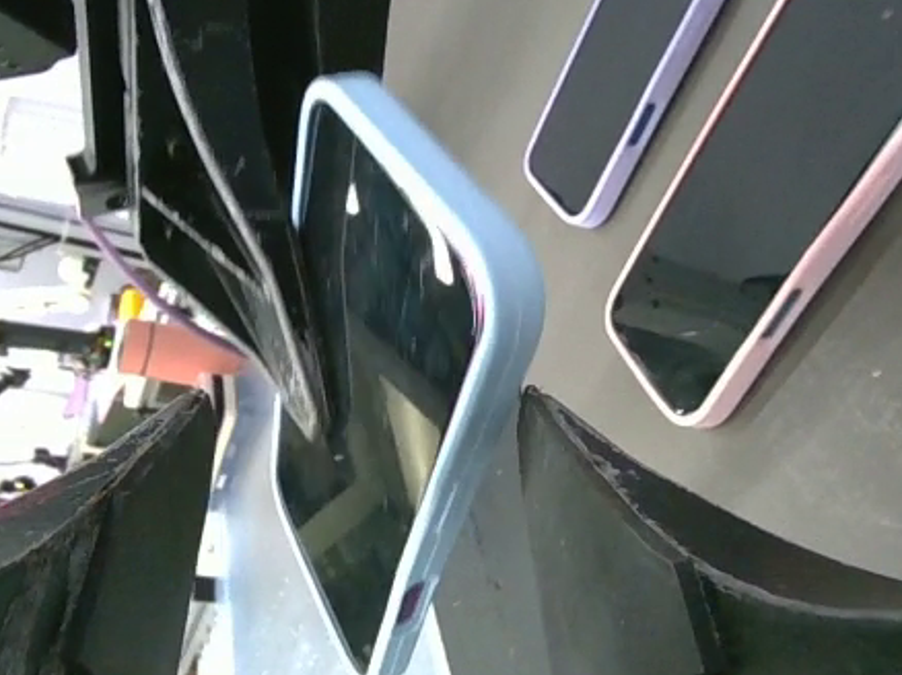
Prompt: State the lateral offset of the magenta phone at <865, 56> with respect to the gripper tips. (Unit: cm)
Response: right by 14.5 cm

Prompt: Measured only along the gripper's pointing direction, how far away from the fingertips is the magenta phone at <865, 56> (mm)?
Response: 125 mm

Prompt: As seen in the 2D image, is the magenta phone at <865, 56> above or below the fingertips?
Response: above

